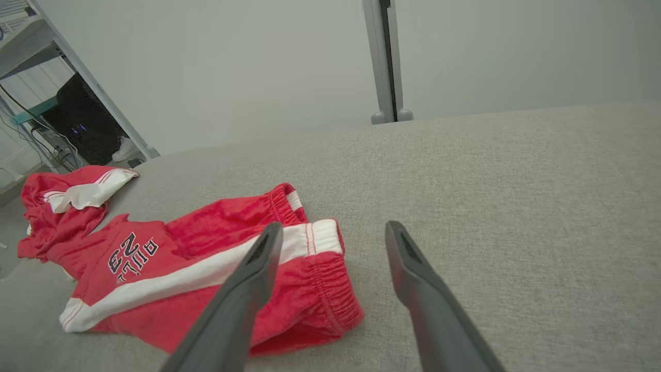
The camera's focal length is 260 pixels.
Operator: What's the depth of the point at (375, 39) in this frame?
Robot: About 0.585m
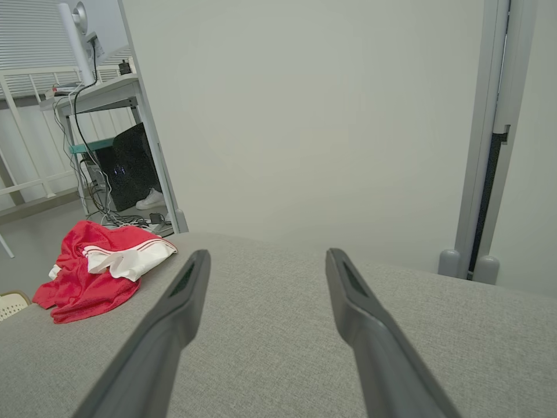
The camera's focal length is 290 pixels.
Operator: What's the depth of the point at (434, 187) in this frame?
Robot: About 0.624m
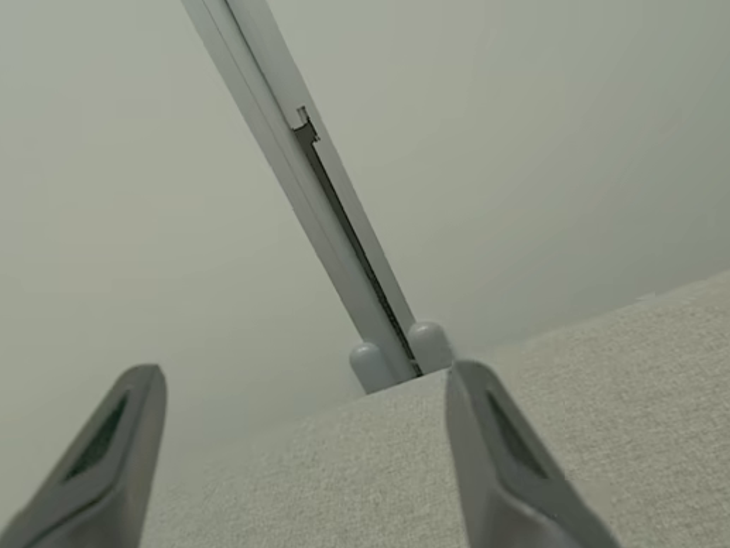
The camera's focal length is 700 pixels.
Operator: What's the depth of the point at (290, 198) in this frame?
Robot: About 0.720m
